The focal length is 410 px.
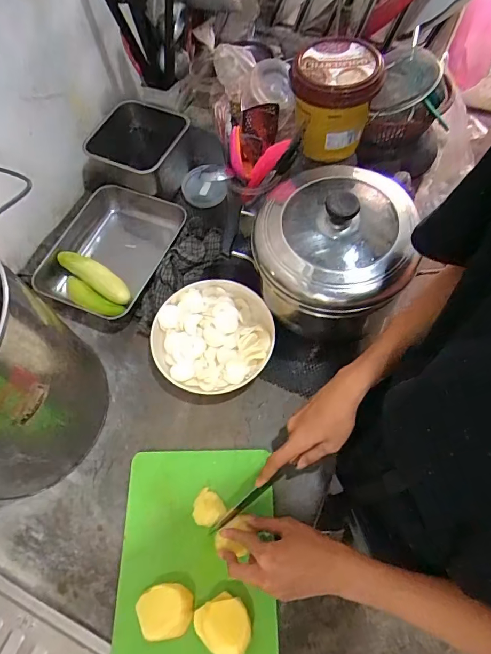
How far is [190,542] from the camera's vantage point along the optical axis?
0.55 meters

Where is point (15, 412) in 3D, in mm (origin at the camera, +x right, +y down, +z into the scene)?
(-243, 91, 437)

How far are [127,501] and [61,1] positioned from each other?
2.444 ft

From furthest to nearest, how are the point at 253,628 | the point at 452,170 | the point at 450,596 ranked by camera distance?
the point at 452,170 → the point at 253,628 → the point at 450,596

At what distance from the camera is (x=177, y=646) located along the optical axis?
50.3cm

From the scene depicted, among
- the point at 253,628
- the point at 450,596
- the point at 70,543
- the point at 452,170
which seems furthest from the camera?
the point at 452,170

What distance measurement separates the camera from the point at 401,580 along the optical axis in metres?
0.42

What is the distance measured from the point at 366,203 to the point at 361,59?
0.21 meters

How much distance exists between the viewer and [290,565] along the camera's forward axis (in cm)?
46.4

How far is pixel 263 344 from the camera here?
63.1 cm

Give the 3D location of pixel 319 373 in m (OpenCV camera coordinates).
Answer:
(0.116, 0.072, 0.644)

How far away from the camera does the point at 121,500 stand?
0.58 m

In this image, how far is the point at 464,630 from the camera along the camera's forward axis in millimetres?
377

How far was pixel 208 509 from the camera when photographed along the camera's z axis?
0.56m

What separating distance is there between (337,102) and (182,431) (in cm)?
51.0

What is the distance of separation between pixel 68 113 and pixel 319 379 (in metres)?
0.62

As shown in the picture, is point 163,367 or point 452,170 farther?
point 452,170

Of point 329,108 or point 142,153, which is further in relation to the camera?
point 142,153

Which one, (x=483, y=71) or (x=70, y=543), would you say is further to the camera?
(x=483, y=71)

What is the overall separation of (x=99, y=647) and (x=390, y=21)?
113.6 cm

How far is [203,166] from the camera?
2.605ft

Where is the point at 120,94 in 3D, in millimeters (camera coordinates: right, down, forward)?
(-243, -453, 806)

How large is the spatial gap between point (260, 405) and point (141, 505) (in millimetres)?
217
